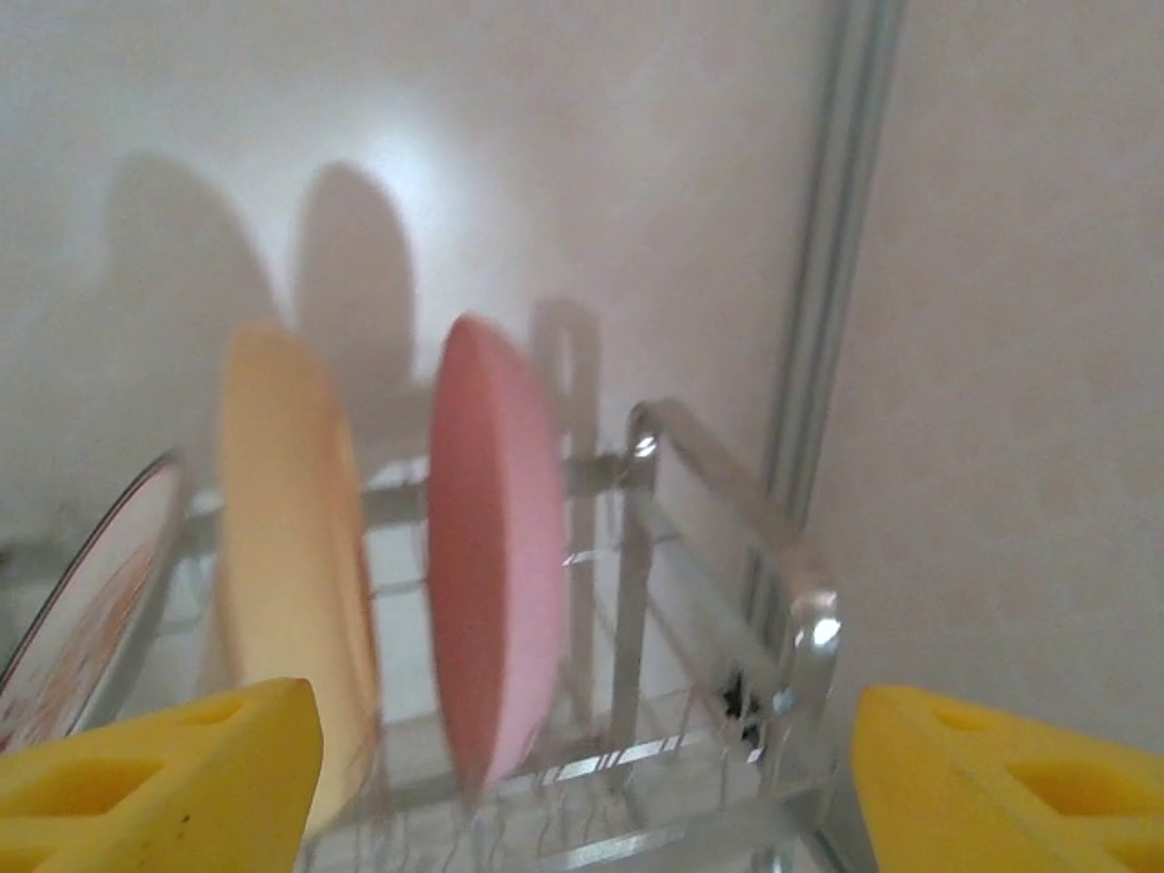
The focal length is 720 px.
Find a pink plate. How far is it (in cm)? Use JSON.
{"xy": [495, 546], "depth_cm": 22.9}
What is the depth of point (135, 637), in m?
0.231
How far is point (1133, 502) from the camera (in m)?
0.348
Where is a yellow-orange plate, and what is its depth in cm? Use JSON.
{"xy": [282, 528], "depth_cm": 20.6}
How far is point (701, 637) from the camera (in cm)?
70.7
